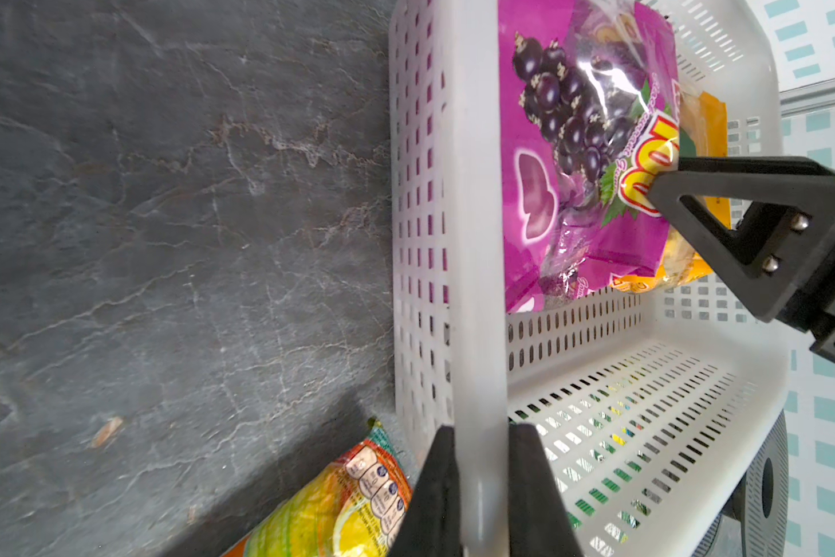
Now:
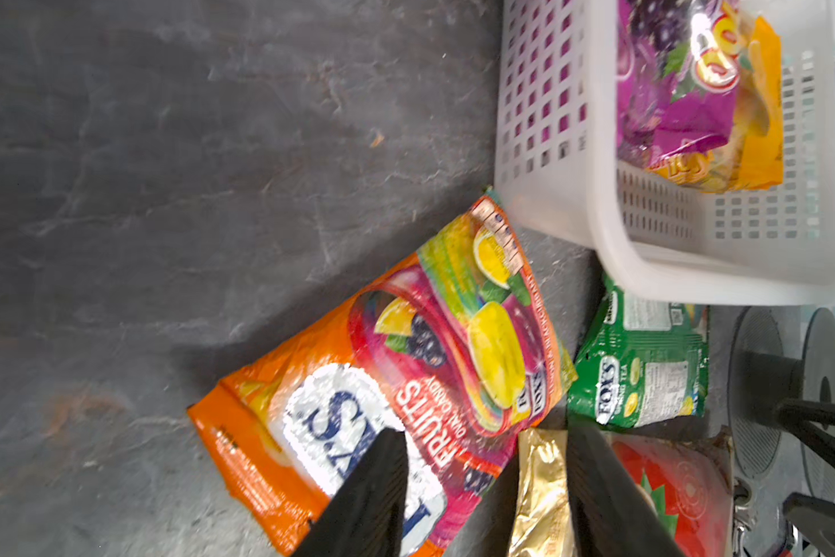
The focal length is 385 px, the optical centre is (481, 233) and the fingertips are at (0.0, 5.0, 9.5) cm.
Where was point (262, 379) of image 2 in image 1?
out of view
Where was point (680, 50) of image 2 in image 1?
[608, 175]
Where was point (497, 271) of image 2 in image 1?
out of view
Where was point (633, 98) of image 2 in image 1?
[553, 248]
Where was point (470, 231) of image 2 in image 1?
[334, 502]
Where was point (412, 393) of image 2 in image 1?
out of view
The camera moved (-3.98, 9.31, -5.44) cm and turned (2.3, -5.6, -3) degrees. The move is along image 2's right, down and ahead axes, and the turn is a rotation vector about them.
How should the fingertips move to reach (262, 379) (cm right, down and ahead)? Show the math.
Match in image 1: out of view, so can't triangulate
Depth ≈ 14.6 cm
Right of the camera ≈ -8.3 cm
Down from the camera ≈ 5.2 cm
Offset = (right, down, depth) − fingertips = (-8.3, 5.2, 14.6) − (0.0, 5.0, 9.5) = (-8.3, 0.2, 5.1) cm
Between the fingers? no
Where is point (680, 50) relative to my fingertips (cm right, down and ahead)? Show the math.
Match in image 1: (608, 175)
Lens distortion: small
With the camera's turn undone = (608, 175) rotated by (-2.3, 5.6, 3) degrees = (653, 197)
Shift in y = 197 − 50 = 147 px
Pixels from centre = 197 − 233 = -36 px
Depth = (focal length × move down − pixels from centre × move ahead) / shift = (385 × 9.31 − (-36) × (-5.44)) / 147 = (3584.35 − 195.84) / 147 = 3388.51 / 147 = 23.1 cm
Right of the camera ≈ 12.0 cm
Down from the camera ≈ -10.2 cm
Offset = (right, down, depth) − fingertips = (12.0, -10.2, 23.1) − (0.0, 5.0, 9.5) = (12.0, -15.2, 13.6) cm
Between the fingers? no
